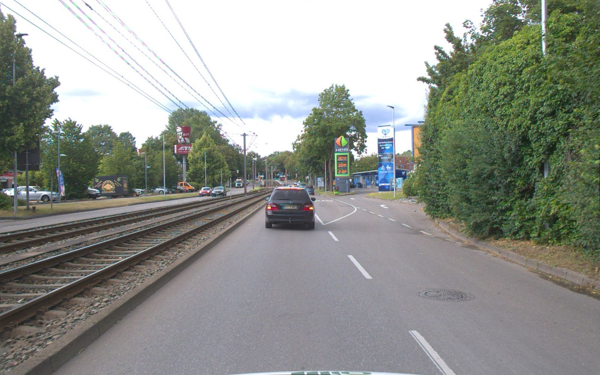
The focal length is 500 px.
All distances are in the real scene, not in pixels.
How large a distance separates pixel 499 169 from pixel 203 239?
7.57 m

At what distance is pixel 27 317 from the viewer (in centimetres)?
546

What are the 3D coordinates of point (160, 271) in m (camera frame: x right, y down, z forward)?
(-2.37, 1.36, 8.27)

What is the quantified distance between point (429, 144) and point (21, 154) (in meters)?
25.4

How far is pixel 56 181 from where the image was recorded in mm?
47072

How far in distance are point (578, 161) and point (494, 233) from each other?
5532 millimetres

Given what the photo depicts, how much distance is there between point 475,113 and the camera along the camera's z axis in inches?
535

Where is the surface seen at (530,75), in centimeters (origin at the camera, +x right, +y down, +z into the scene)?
(499, -229, 1116)

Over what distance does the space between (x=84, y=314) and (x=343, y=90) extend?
229 ft

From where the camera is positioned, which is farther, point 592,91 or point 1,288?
point 592,91

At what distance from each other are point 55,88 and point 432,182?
2533cm

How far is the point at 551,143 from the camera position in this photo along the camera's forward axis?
10.9 m

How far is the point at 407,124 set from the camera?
38987 mm

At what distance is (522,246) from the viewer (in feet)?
36.4

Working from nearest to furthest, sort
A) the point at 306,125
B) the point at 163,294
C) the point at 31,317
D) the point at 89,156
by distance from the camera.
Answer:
1. the point at 31,317
2. the point at 163,294
3. the point at 89,156
4. the point at 306,125

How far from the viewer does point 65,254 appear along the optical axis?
35.9ft

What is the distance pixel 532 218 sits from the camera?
11.7 m

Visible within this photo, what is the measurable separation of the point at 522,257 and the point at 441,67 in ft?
40.1

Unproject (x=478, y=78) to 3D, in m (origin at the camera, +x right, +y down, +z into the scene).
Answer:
(4.81, -2.80, 13.94)

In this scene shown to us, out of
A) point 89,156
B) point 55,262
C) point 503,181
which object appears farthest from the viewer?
point 89,156

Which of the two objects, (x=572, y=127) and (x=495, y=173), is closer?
(x=572, y=127)

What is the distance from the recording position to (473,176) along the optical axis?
13.0m

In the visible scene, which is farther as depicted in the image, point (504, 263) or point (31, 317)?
point (504, 263)
